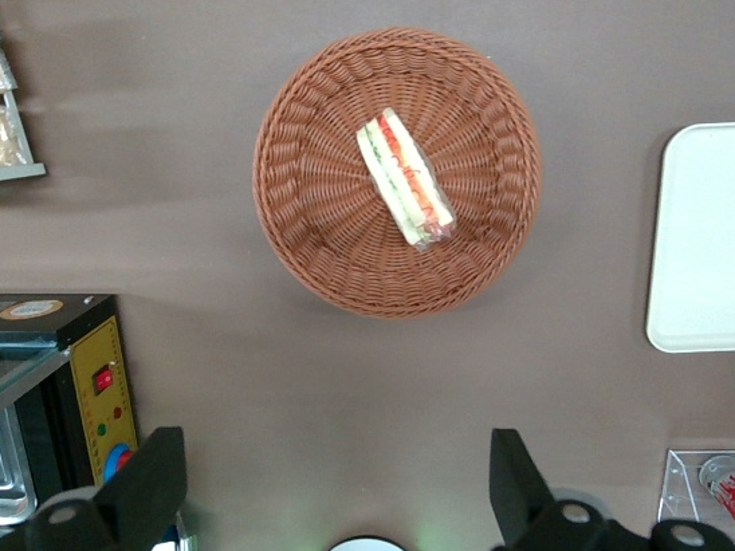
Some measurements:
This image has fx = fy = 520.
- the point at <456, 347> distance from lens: 63.8 centimetres
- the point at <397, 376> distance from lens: 65.4 centimetres
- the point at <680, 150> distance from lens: 55.1 centimetres
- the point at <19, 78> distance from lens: 57.4 centimetres
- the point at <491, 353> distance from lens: 63.7 centimetres
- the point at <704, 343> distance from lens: 61.2 centimetres
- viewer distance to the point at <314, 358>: 65.4 centimetres
